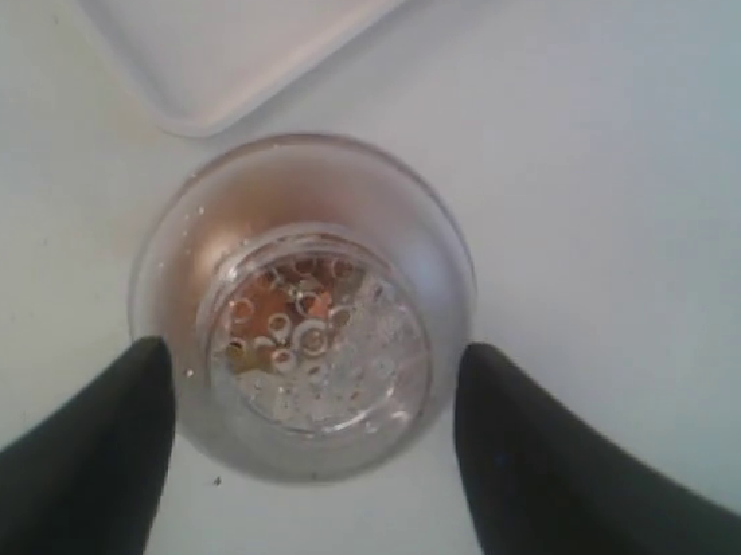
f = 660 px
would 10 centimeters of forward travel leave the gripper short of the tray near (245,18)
Yes
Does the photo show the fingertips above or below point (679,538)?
Above
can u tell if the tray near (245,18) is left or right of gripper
Left
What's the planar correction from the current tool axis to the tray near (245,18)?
3.0 centimeters left and 5.8 centimeters up
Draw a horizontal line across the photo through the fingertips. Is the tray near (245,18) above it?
Yes
